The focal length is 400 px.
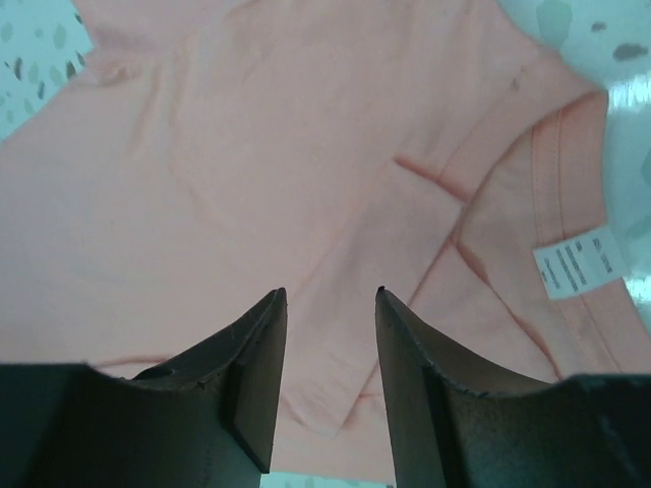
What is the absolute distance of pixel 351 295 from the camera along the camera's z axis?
0.808 feet

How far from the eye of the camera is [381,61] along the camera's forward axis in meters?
0.20

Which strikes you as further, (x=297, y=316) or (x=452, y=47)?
(x=297, y=316)

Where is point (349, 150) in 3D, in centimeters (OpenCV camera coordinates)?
(0.9, -5.5, 22.2)

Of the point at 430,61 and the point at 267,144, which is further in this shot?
the point at 267,144

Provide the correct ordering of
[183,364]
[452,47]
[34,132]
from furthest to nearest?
[34,132]
[452,47]
[183,364]

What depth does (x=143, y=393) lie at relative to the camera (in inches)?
1.66

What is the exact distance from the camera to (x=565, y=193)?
18.0 centimetres

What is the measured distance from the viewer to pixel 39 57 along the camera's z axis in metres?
0.32

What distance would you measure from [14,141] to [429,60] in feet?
1.28

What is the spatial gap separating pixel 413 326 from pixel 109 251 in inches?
12.98

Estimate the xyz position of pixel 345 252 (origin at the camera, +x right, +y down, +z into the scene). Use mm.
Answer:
(7, 1, 241)

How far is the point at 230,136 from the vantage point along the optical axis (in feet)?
0.84

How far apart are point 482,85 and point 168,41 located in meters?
0.20

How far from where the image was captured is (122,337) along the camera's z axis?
0.38m

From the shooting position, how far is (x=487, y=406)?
45 mm

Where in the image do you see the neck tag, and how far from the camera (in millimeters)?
(580, 266), 182 millimeters

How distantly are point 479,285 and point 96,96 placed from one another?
0.31 metres
